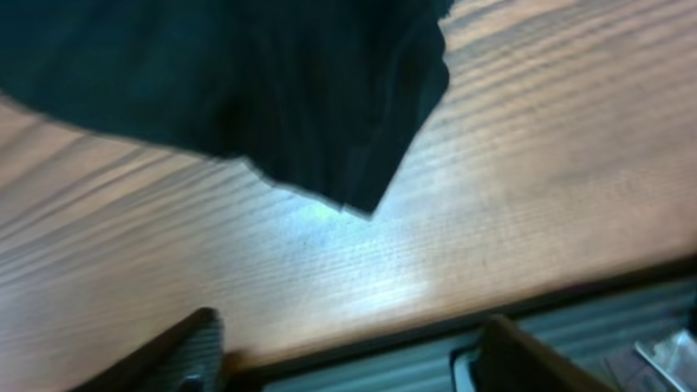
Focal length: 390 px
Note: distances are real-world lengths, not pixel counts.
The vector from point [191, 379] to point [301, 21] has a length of 0.133 m.
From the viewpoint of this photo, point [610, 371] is 0.275 m away.
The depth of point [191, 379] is 0.080 m.
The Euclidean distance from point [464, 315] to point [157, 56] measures 0.237 m.
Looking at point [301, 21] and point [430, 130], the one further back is point [430, 130].
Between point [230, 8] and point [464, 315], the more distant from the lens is point [464, 315].
